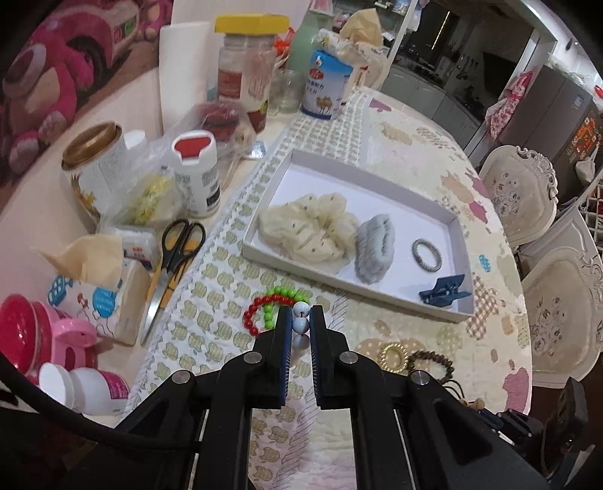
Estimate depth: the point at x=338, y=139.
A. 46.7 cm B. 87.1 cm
A
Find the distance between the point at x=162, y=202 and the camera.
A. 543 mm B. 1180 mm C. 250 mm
C
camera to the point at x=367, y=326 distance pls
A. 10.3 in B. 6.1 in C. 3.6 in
A
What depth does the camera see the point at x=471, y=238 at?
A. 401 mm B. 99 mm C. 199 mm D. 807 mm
A
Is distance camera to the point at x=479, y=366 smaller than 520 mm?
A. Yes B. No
A
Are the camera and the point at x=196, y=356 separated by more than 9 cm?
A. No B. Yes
B
